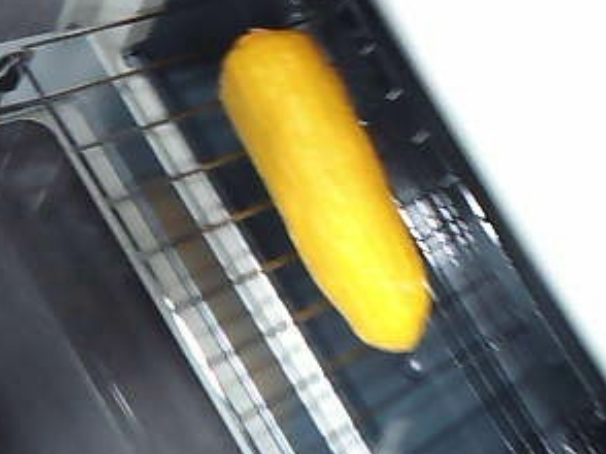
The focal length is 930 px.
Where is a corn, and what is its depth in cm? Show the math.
Location: (289, 110)
Edge pixels: (250, 31), (413, 347)
Apparent size = √((413 − 250)² + (347 − 31)²) = 356 px
Real size ≈ 13.4 cm
Distance = focal length × real size / apparent size = 930 × 13.4 / 356 = 35.0 cm
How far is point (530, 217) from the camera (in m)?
0.26
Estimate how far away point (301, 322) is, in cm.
40.6
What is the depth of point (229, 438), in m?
0.41
